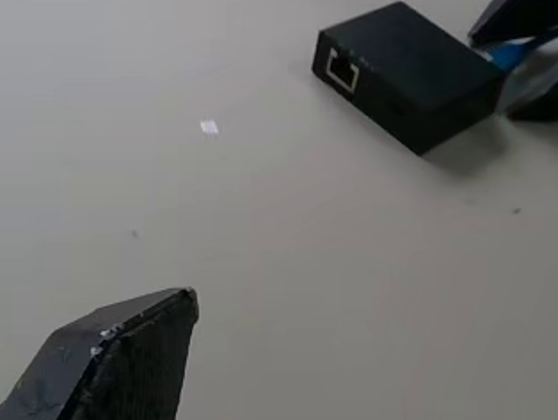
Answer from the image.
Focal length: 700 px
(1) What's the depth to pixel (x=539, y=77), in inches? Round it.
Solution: 10 in
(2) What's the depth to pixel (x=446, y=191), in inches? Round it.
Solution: 9 in
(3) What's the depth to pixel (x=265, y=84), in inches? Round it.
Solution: 10 in
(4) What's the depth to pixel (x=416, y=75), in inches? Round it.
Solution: 9 in
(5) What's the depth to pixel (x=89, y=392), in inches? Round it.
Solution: 3 in
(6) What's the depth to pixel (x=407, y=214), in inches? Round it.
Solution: 8 in
